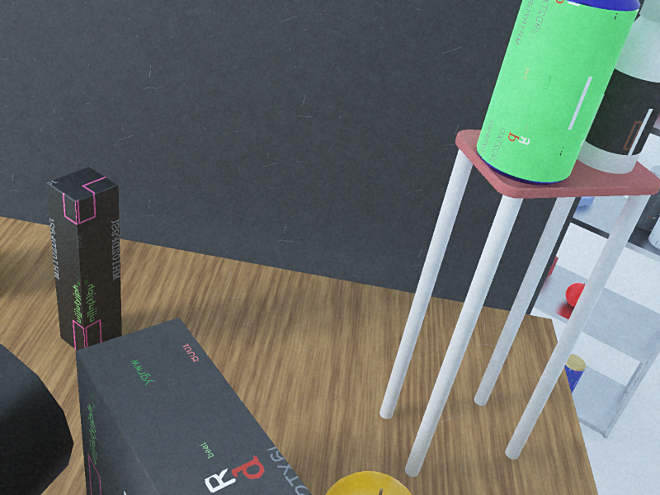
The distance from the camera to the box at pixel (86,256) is 0.611 m.
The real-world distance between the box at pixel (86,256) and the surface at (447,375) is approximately 0.333 m.
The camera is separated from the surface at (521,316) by 0.639 m.
